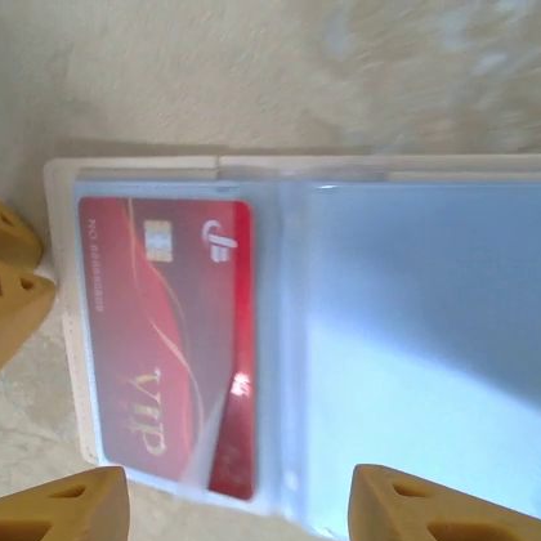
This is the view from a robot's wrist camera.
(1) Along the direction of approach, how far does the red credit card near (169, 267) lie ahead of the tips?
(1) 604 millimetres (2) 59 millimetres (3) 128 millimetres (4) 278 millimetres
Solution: 2
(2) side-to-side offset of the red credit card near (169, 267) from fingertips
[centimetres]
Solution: left 2.0 centimetres
